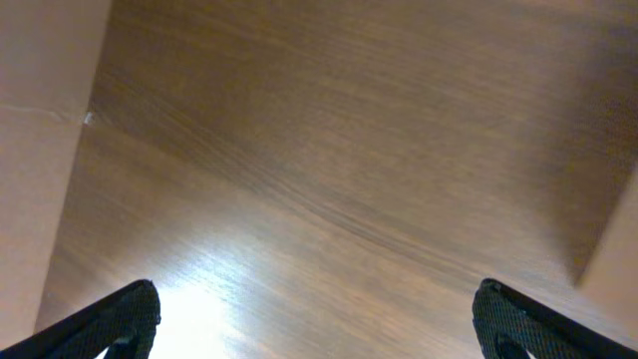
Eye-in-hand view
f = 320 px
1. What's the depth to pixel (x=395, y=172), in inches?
13.4
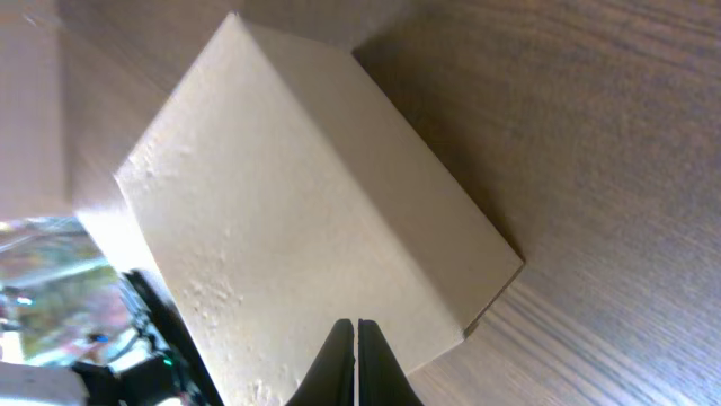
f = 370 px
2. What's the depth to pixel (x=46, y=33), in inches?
27.0
